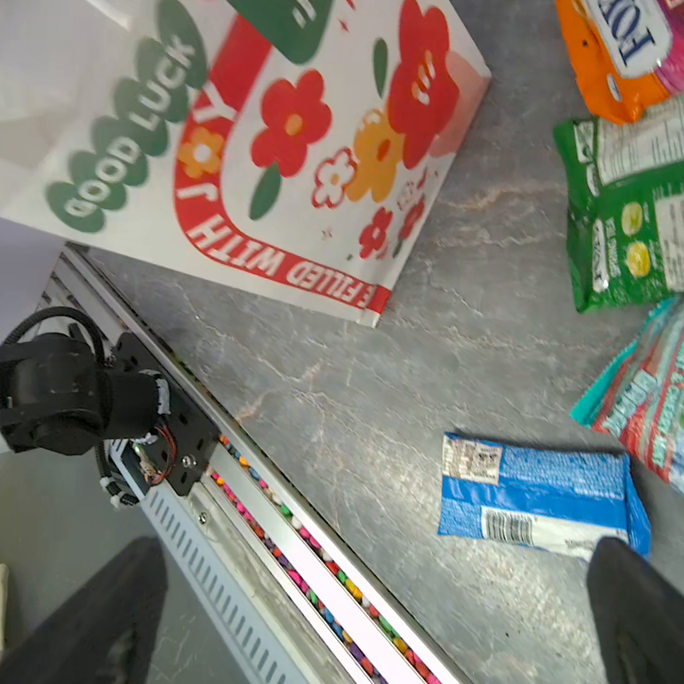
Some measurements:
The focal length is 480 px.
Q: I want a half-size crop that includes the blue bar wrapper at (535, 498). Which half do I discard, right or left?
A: left
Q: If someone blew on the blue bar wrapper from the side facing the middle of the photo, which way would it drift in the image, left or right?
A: right
